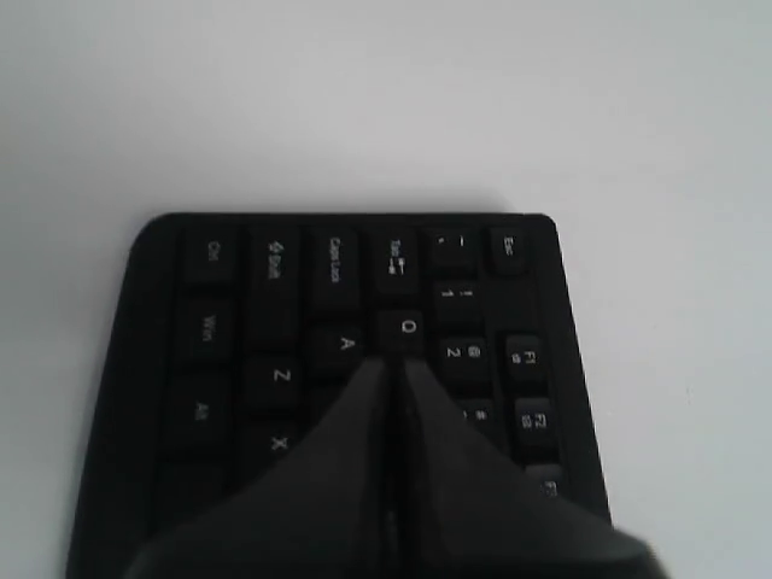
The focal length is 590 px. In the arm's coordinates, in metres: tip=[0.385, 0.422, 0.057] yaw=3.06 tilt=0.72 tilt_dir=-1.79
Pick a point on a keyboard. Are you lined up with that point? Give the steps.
Keyboard: pixel (250, 314)
Going straight down, the gripper lands at: (357, 451)
Offset right in the image ≈ -0.035 m
Offset up in the image ≈ 0.037 m
Image right, in the arm's axes = (cos(yaw), sin(yaw)) = (cos(3.06), sin(3.06)) = (-0.997, 0.082)
Image up, in the arm's axes = (-sin(yaw), cos(yaw)) = (-0.082, -0.997)
Move = offset right × image right + offset up × image up = -0.035 × (-0.997, 0.082) + 0.037 × (-0.082, -0.997) = (0.032, -0.040) m
New position = tip + move = (0.385, 0.422) + (0.032, -0.040) = (0.417, 0.382) m
Length of the move = √(0.032² + (-0.040)²) = 0.051 m
Lined up (within 0.02 m)? 0.051 ≥ 0.02, so no
